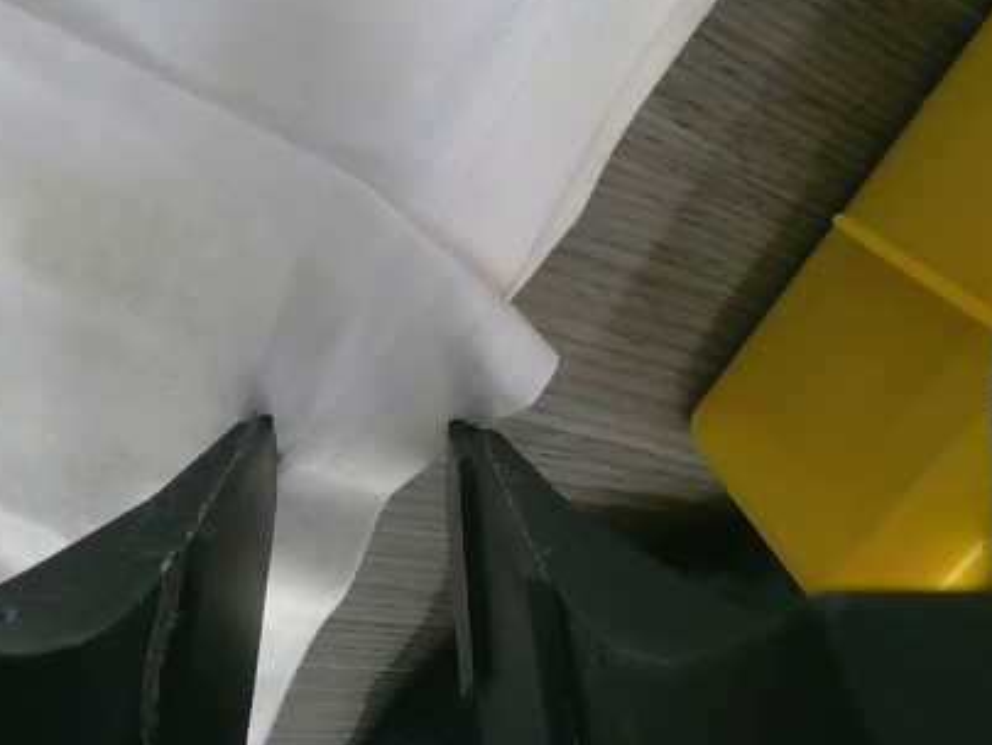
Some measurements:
In normalised coordinates running from -1 at the left edge to +1 at the right edge, is the white cloth at column 77, row 104's horizontal coordinate positive or negative?
Answer: negative
After a vertical flip of this frame, where would the yellow bin at column 846, row 422 appear: right or left?
Answer: right
With the camera turning rightward, would whatever is at the centre of the current view leave the shot earlier or later than the yellow bin at column 846, row 422?
Answer: earlier
